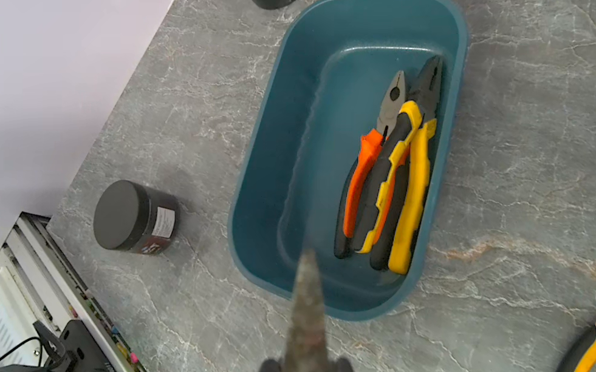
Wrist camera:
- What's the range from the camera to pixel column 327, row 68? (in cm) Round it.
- 41 cm.
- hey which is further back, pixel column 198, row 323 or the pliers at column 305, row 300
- Pixel column 198, row 323.
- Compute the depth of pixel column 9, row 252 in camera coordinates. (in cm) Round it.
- 60 cm.
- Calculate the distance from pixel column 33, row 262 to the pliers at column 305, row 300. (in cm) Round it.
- 62 cm.
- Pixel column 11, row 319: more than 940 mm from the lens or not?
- No.
